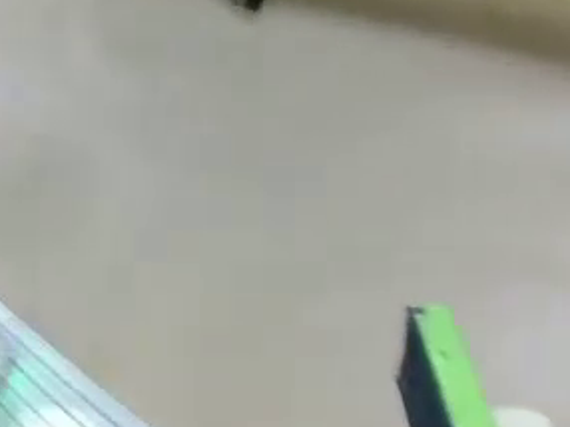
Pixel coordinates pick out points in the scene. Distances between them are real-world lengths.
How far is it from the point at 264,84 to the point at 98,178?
8.07 inches

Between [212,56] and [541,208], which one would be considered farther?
[212,56]

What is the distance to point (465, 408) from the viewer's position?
0.355ft

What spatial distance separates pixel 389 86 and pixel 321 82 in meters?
0.066

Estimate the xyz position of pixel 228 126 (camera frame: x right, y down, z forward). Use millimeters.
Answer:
(-52, -80, 666)

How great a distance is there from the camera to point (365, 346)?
1.765 ft

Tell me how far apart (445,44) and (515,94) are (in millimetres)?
78

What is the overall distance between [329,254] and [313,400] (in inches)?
4.54

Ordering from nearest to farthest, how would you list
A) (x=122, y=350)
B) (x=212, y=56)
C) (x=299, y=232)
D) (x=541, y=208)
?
(x=541, y=208)
(x=299, y=232)
(x=122, y=350)
(x=212, y=56)

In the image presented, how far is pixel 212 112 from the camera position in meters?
0.681

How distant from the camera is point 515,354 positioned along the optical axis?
481 mm

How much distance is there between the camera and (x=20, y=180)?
2.603ft

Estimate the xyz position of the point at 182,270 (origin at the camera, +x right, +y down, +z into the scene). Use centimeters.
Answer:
(-9.1, 5.2, 64.4)

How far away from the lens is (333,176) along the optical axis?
595mm

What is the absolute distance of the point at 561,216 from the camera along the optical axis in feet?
1.616

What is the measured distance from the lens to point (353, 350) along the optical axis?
0.542m

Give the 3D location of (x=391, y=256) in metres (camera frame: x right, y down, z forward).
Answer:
(0.082, 0.033, 0.549)

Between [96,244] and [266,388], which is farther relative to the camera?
[96,244]

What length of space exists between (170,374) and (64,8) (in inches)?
19.54

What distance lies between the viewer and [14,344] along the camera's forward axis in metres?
0.919

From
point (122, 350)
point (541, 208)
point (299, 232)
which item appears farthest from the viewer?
point (122, 350)

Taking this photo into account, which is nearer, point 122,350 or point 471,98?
point 471,98

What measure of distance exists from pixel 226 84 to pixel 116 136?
13.8cm
